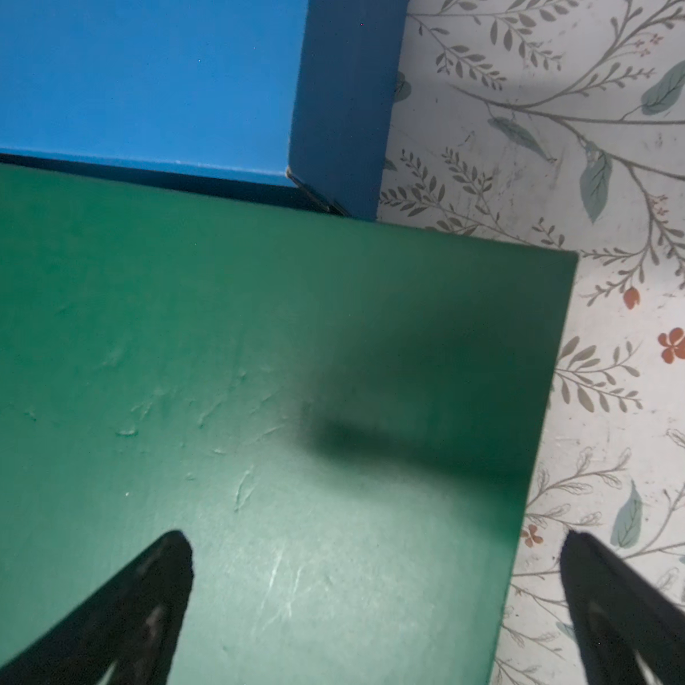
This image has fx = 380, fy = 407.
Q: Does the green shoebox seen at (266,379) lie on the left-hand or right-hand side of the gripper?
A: left
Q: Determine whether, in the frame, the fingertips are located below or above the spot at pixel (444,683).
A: above
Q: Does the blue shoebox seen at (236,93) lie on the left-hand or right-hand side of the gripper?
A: left
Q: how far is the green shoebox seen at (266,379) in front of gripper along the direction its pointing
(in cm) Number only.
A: 4.7
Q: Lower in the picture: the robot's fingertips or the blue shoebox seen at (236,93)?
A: the robot's fingertips
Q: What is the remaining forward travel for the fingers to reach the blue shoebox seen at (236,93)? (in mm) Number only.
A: 87
